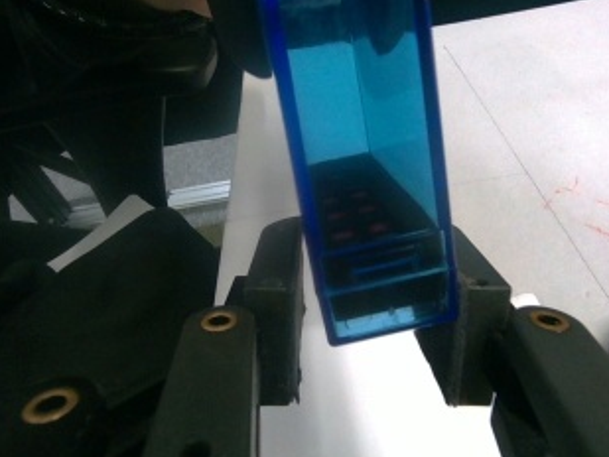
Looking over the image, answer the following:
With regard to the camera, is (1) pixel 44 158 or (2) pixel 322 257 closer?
(2) pixel 322 257

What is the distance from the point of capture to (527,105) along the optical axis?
0.316 m

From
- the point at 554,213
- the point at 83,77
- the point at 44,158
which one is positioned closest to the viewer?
the point at 554,213

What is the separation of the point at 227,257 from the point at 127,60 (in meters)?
0.176

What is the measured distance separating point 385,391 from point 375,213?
13.5cm

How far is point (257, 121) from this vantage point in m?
0.366

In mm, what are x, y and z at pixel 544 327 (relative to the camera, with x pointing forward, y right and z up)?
(66, 38, -16)

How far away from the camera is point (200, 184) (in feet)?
4.623

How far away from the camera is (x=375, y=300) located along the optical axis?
0.076m

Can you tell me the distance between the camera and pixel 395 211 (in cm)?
7.7

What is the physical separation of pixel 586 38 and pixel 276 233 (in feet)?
1.332

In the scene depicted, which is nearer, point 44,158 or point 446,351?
point 446,351

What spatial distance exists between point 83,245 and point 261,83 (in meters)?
0.214

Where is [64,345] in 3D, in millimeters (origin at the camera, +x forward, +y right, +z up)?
(246, -136, -66)

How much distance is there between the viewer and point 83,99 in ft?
1.106

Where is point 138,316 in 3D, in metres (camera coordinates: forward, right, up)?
(0.265, -0.101, -0.054)

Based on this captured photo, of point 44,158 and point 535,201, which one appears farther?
point 44,158

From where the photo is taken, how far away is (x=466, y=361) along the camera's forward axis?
0.075 meters

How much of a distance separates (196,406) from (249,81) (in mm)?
400

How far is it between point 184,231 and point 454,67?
0.268 metres

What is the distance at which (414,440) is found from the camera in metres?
0.172

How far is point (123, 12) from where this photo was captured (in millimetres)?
304

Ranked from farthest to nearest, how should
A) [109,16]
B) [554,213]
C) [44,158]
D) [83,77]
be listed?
[44,158] > [83,77] > [109,16] > [554,213]
